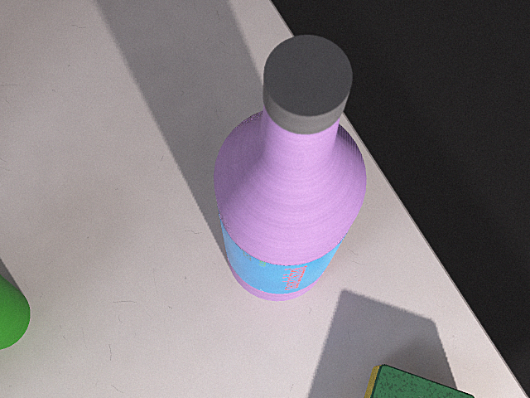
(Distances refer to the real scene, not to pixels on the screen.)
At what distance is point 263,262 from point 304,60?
0.159m

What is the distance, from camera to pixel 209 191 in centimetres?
53.5

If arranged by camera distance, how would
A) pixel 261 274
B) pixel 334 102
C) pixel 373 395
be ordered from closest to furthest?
pixel 334 102
pixel 261 274
pixel 373 395

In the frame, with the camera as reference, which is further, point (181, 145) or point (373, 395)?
point (181, 145)

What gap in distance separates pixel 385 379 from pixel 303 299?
0.278ft

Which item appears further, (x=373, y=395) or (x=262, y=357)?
(x=262, y=357)

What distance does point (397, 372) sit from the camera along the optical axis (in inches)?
18.43

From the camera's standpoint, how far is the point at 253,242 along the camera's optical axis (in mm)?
335

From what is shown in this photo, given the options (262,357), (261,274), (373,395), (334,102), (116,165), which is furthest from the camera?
(116,165)

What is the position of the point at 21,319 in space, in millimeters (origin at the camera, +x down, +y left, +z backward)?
(83, 169, -481)

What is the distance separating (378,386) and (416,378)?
0.026 meters

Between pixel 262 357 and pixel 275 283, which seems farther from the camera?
pixel 262 357

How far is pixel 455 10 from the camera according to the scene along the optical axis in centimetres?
162.0

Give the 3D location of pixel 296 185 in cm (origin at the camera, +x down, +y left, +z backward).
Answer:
(-0.6, -1.3, -29.5)

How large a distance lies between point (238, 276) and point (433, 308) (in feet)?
0.488

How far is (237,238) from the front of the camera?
1.162ft

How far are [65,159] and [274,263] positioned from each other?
24.5 centimetres

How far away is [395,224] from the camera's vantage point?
53.1 cm

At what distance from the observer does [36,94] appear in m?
0.554

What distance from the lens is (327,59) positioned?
23.5 cm

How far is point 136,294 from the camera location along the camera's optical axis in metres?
0.513

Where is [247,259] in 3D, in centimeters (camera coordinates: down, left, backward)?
(3.4, 1.0, -39.0)

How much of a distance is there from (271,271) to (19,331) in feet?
0.679
